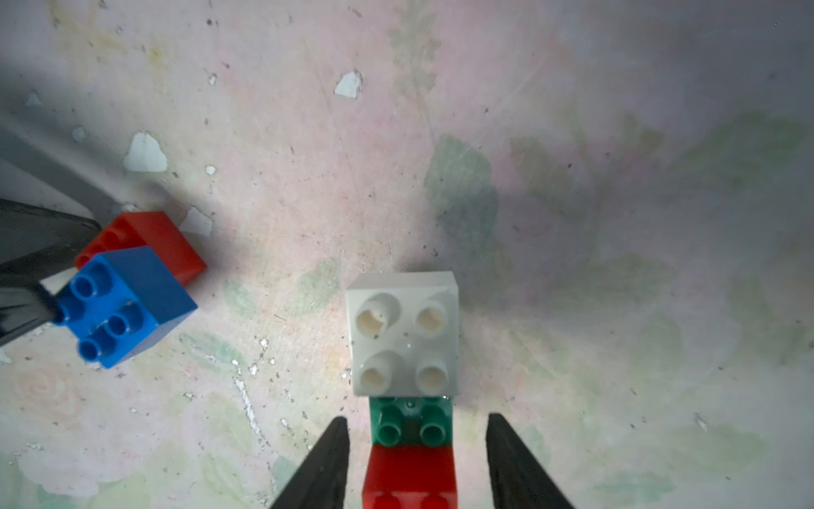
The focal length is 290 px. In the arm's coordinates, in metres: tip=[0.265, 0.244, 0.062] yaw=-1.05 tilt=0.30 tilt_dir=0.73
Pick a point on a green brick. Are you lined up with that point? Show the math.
Green brick: at (408, 421)
Going straight down, the gripper lands at: (414, 402)
Gap right in the picture ≈ -0.002 m
Gap up in the picture ≈ -0.008 m
Picture right, in the arm's axes = (cos(yaw), sin(yaw)) = (cos(-1.05), sin(-1.05)) = (0.498, -0.867)
Picture up, in the arm's axes = (-sin(yaw), cos(yaw)) = (0.867, 0.498)
Move = gap right · picture right + gap up · picture up = -0.002 · (0.498, -0.867) + (-0.008) · (0.867, 0.498) = (-0.008, -0.002) m
Target = tip + move = (0.265, 0.244) + (-0.008, -0.002) = (0.257, 0.242) m
Length of the move = √((-0.008)² + (-0.002)²) = 0.008 m
Lined up (within 0.02 m)? 0.008 < 0.02, so yes
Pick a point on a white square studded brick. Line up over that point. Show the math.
White square studded brick: at (402, 308)
Going straight down, the gripper lands at: (414, 402)
Gap right in the picture ≈ -0.003 m
Gap up in the picture ≈ 0.041 m
Picture right, in the arm's axes = (cos(yaw), sin(yaw)) = (cos(-1.05), sin(-1.05)) = (0.498, -0.867)
Picture up, in the arm's axes = (-sin(yaw), cos(yaw)) = (0.867, 0.498)
Move = gap right · picture right + gap up · picture up = -0.003 · (0.498, -0.867) + 0.041 · (0.867, 0.498) = (0.034, 0.023) m
Target = tip + move = (0.265, 0.244) + (0.034, 0.023) = (0.299, 0.267) m
Length of the move = √(0.034² + 0.023²) = 0.041 m
Already lined up (within 0.02 m)? 0.041 ≥ 0.02, so no
